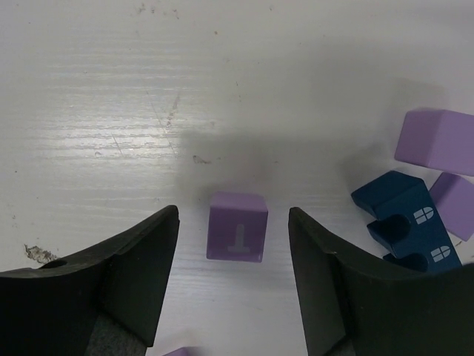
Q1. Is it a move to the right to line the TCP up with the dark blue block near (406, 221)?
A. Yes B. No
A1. A

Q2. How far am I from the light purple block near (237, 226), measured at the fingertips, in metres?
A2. 0.010 metres.

